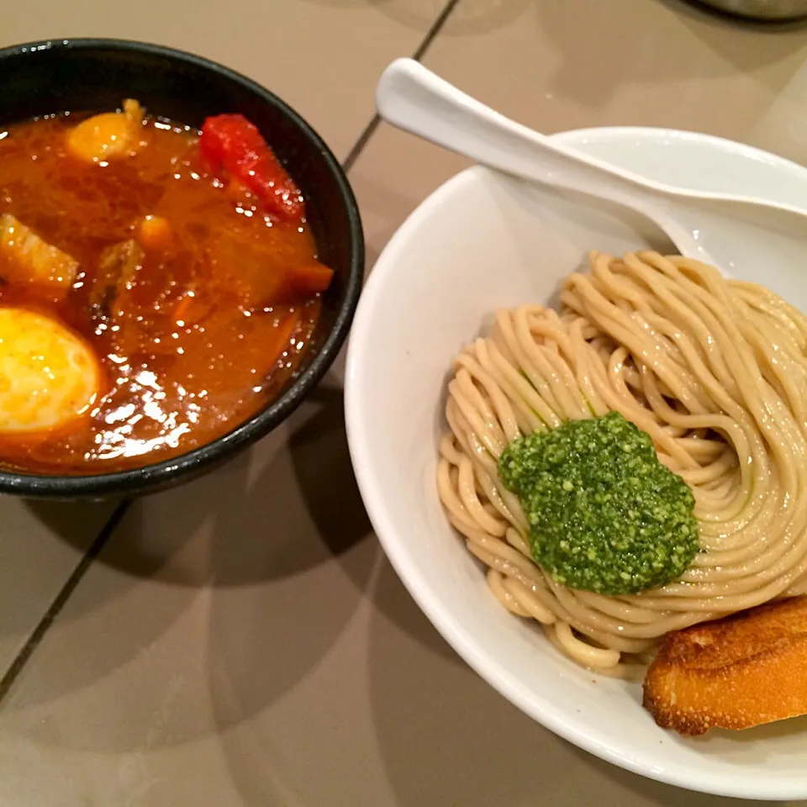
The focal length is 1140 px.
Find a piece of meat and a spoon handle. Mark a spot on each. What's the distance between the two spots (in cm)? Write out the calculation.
Piece of meat: pixel (114, 278), depth ≈ 34.3 cm
Spoon handle: pixel (502, 139), depth ≈ 34.8 cm
Difference in the image plane ≈ 12.5 cm
Depth difference = 34.8 - 34.3 = 0.5 cm
Straight-line distance = √(difference in the image plane² + depth difference²) = √(12.5² + 0.5²) = 12.5 cm
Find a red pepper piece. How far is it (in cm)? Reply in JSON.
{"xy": [250, 163], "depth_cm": 36.8}
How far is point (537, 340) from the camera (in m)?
0.37
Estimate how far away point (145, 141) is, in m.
0.38
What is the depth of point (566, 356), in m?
0.36
